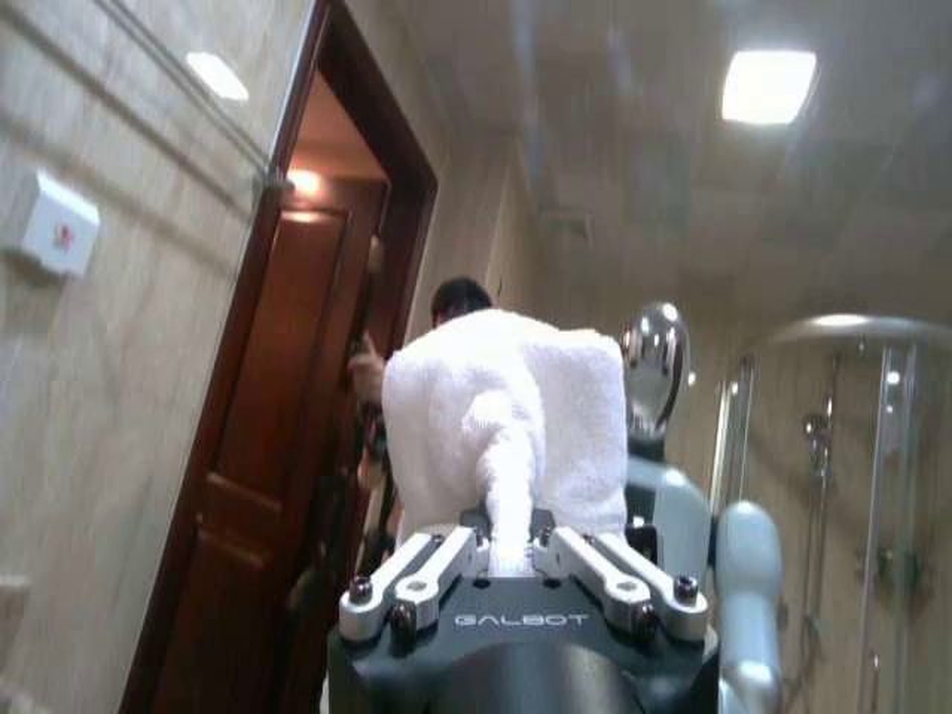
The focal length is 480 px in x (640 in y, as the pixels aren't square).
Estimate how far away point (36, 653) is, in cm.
84.1
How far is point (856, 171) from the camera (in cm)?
165.6
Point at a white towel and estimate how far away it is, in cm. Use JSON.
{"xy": [503, 405], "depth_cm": 18.8}
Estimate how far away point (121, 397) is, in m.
0.92
